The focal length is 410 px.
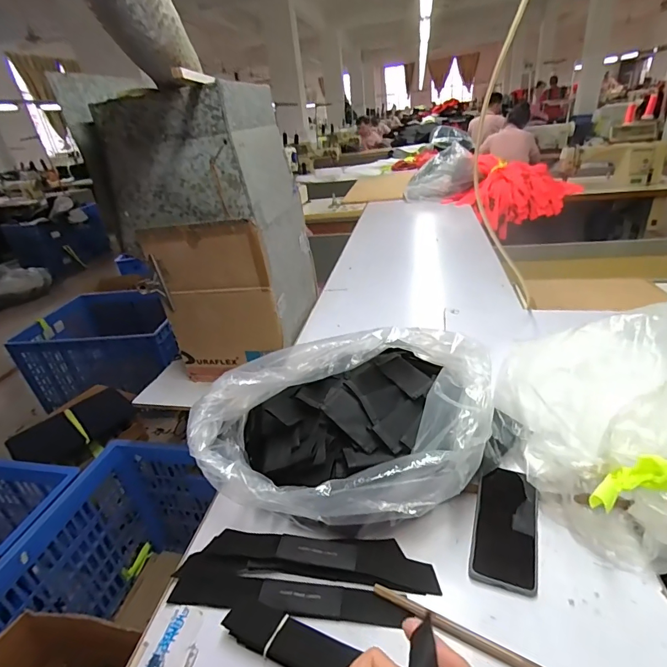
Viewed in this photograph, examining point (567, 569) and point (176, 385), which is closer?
point (567, 569)

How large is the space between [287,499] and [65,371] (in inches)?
77.98

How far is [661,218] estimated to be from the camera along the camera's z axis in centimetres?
221.4

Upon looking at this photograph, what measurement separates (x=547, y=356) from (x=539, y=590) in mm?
314

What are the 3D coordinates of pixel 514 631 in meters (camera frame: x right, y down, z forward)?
(0.204, 0.338, 0.459)

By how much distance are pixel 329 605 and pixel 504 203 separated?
7.169 feet

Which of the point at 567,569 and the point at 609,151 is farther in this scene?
the point at 609,151

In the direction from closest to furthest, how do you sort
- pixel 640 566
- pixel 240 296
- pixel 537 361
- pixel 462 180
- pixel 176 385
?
pixel 640 566 → pixel 537 361 → pixel 240 296 → pixel 176 385 → pixel 462 180

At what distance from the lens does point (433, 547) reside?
1.804ft

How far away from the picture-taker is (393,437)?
58.4 centimetres

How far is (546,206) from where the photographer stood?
2176mm

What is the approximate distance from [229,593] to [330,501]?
0.171m

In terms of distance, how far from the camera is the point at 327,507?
1.752ft

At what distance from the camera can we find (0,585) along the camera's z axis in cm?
86.0

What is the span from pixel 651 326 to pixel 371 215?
6.192 ft

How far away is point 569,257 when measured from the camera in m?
1.337

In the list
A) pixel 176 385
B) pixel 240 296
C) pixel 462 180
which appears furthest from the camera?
pixel 462 180

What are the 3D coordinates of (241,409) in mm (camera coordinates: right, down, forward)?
(-153, 126, 671)

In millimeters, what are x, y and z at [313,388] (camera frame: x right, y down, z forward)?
(-33, 92, 677)

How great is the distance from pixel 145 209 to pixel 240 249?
0.829ft

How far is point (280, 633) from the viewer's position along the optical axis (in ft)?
1.508

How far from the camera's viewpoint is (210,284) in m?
0.975

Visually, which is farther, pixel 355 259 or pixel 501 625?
pixel 355 259
